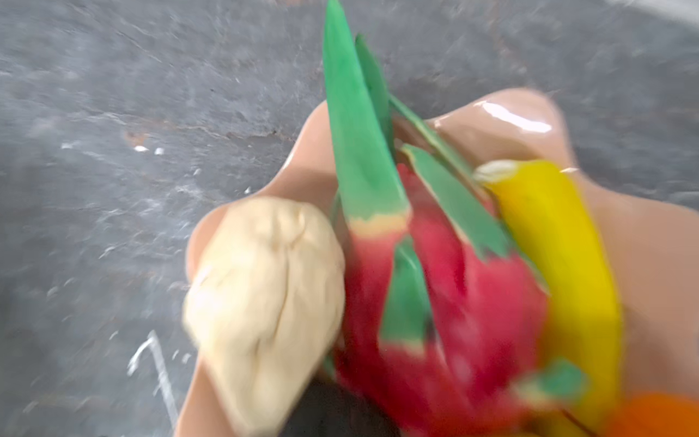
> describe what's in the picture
a slightly blurry view of a peach wavy-edged dish holding a pink dragon fruit with green leaves, a yellow fruit, a beige lumpy item, and parts of a dark item and an orange one, on a grey surface.
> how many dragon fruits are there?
there is one dragon fruit.
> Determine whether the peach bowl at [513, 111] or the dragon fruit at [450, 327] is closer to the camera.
dragon fruit
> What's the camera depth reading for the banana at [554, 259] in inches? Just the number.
7.5
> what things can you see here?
dragon fruit, yellow fruit, beige lumpy item, dark item, orange item, peach dish
